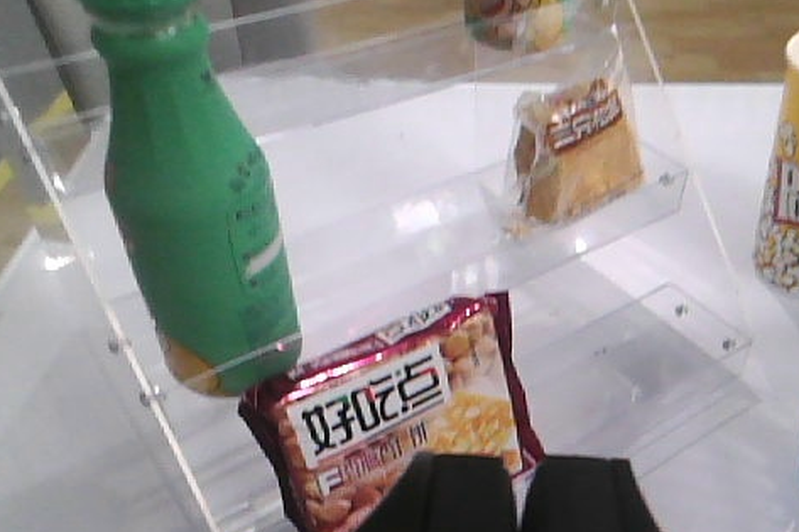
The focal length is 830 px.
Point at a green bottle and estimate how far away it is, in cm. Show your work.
Location: (190, 191)
Edges: (106, 193), (255, 142)
Apparent span = √((255 − 106)² + (193 − 142)²) = 157 px
Real span ≈ 6.1 cm
Distance from the camera = focal length × real span ÷ apparent span = 830 × 6.1 ÷ 157 = 32.2 cm
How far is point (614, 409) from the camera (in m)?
0.539
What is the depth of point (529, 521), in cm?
10.2
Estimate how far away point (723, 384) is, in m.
0.559
